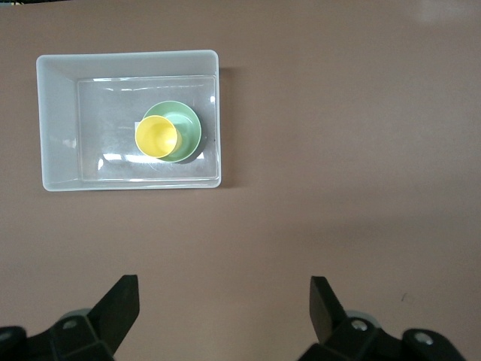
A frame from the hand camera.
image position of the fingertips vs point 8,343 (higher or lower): Higher.
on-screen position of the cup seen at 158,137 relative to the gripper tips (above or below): Above.
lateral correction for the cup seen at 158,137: Left.
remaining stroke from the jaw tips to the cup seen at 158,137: 37.9 cm.
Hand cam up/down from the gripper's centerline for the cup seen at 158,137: Up.
